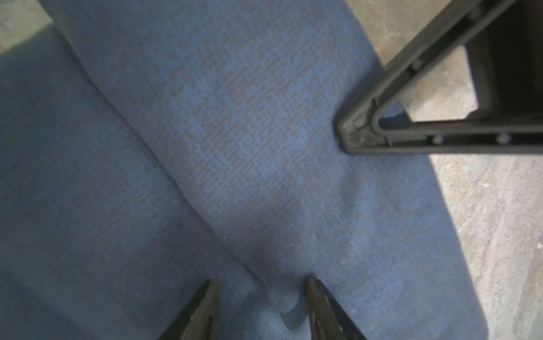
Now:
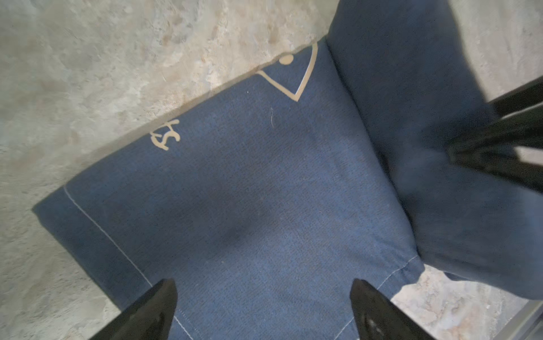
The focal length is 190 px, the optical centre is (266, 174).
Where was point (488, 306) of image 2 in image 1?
out of view
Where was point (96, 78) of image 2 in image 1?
out of view
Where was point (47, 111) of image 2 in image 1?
out of view
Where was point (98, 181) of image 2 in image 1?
out of view
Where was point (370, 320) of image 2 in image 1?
on the gripper
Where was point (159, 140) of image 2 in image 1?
out of view
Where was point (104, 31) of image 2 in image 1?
out of view
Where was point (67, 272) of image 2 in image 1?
out of view
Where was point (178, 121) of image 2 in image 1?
out of view
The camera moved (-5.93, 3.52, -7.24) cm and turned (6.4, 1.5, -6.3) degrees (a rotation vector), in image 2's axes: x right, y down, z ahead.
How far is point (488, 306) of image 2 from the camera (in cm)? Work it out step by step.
In image 1: out of view, so can't triangulate
Depth ≈ 21.5 cm
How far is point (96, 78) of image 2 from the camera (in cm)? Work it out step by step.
In image 1: out of view, so can't triangulate
Depth ≈ 13.1 cm
